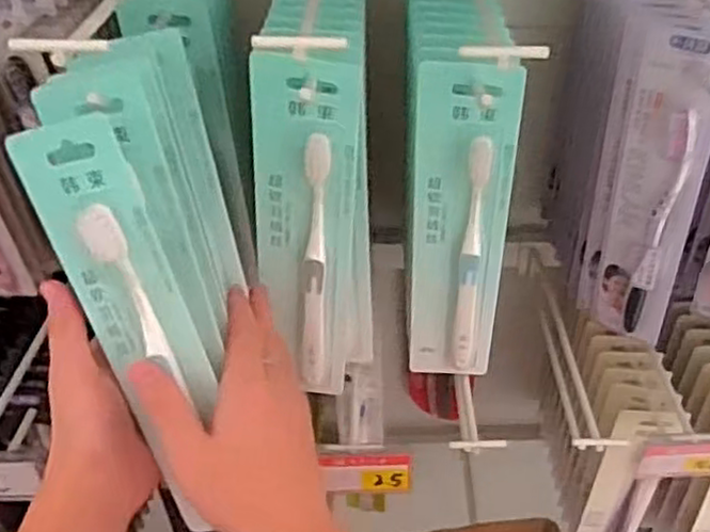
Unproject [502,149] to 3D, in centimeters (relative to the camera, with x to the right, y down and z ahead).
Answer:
(8.9, -6.6, 44.3)

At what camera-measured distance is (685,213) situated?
483 mm

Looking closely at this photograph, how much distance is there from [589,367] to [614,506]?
13.4cm

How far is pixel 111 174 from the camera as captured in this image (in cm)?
38.2

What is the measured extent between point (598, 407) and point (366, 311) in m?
0.23

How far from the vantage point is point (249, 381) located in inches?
15.93

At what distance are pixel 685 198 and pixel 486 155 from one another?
147 millimetres

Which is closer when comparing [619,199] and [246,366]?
[246,366]

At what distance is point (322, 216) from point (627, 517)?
16.85 inches

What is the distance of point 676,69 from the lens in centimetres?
44.9

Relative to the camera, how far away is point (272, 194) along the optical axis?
465 millimetres

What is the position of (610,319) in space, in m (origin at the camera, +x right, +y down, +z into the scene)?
(0.209, 0.045, 0.582)

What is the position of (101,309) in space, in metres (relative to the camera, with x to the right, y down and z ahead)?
(-0.131, 0.026, 0.408)

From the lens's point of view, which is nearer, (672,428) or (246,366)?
(246,366)

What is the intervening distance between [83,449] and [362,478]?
0.650ft

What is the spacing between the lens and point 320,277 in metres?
0.48

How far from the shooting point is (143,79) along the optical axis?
406mm

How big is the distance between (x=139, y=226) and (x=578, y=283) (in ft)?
1.19

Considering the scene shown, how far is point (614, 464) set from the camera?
59.8 centimetres

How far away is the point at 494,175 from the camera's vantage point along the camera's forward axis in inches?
17.81
